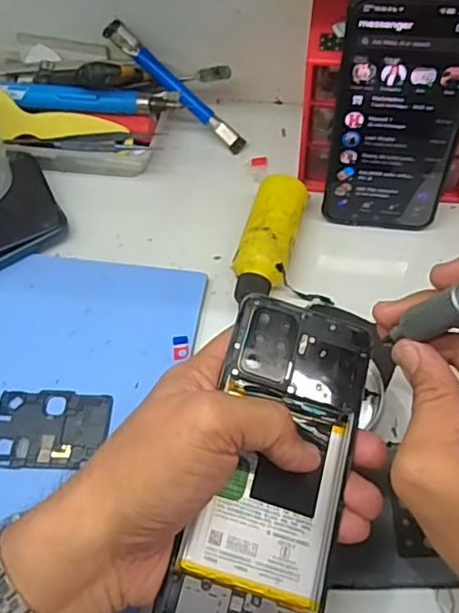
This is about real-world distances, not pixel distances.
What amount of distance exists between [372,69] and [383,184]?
3.43 inches

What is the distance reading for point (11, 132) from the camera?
439mm

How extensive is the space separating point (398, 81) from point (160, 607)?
0.298m

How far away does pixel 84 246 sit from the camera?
42.1 cm

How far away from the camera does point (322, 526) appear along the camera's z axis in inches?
10.85

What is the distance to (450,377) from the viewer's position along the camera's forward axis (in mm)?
256

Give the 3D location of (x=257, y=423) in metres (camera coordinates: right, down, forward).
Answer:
(0.012, 0.049, 0.249)

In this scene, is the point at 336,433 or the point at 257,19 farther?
the point at 257,19

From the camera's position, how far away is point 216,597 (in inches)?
10.13

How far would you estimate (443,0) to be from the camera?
0.297 m

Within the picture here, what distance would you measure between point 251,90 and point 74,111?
15.2 centimetres

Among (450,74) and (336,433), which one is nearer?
(336,433)

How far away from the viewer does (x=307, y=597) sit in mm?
265

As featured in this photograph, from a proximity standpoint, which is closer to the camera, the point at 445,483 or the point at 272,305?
the point at 445,483

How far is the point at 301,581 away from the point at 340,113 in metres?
0.259

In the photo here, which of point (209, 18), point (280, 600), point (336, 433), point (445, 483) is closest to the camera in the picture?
point (445, 483)

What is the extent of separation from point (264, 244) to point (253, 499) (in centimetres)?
16.5

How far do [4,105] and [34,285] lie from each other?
148 mm

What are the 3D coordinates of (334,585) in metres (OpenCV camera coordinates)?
(0.054, 0.142, 0.309)

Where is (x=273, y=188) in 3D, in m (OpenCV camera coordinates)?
(0.031, -0.082, 0.401)

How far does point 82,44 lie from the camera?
469 mm

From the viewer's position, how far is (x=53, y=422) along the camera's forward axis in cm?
34.7

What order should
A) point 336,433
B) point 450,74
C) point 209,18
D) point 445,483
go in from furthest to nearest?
point 209,18 > point 450,74 > point 336,433 > point 445,483
